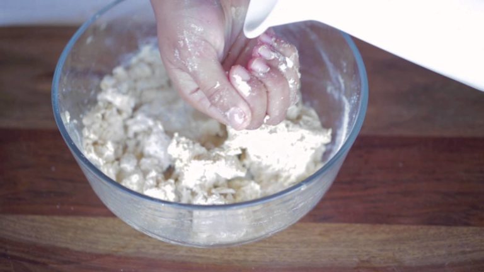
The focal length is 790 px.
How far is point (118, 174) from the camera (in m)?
0.521
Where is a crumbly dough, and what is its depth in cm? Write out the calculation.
Location: (192, 142)
Edge pixels: (84, 118), (317, 169)
Size in pixels = √((317 − 84)² + (169 − 118)²) = 239 px
Actual size ≈ 16.0 cm
Distance from the camera = focal length × actual size ÷ size in pixels = 790 × 16.0 ÷ 239 = 52.9 cm
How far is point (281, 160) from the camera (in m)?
0.527
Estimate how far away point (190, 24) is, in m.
0.488
